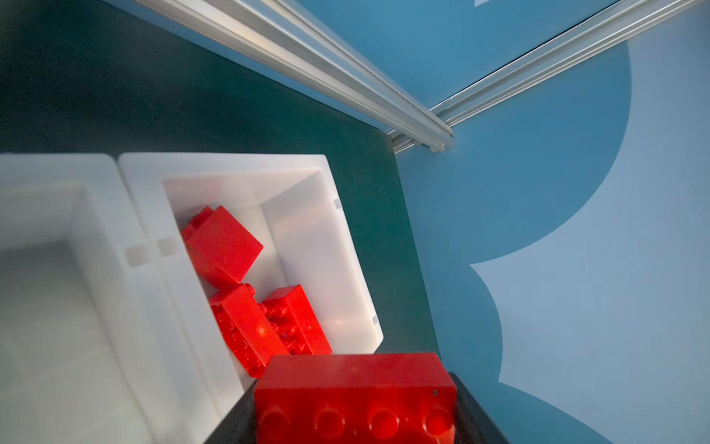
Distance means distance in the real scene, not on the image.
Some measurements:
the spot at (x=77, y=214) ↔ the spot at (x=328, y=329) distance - 158 millimeters
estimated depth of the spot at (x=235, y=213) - 187 millimeters
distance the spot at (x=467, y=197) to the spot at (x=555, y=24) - 246 millimeters
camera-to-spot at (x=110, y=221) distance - 91 millimeters
